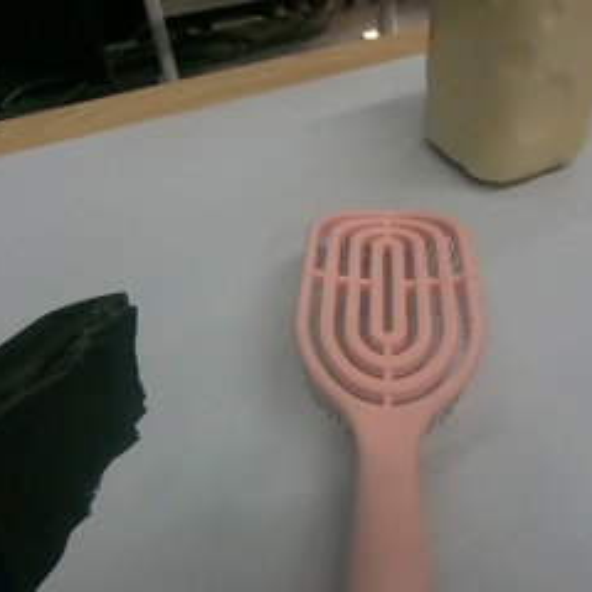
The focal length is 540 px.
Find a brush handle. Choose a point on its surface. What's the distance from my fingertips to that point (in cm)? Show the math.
Where the fingertips would meet: pixel (395, 332), depth ≈ 11.4 cm
Brush handle: pixel (388, 526), depth ≈ 16.5 cm
Forward = object depth - fingertip depth = 16.5 - 11.4 = 5.1 cm
Right of the fingertips ≈ 0.2 cm
Down from the fingertips ≈ 6.3 cm
Straight-line distance = sqrt(forward^2 + right^2 + down^2) = sqrt(5.1^2 + 0.2^2 + 6.3^2) = 8.1 cm
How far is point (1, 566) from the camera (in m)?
0.060
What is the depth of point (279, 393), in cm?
22.7
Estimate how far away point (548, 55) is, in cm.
26.2
